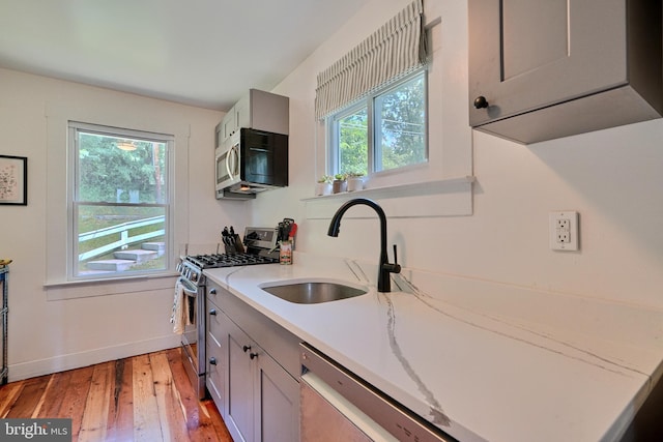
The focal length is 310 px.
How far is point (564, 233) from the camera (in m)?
0.937
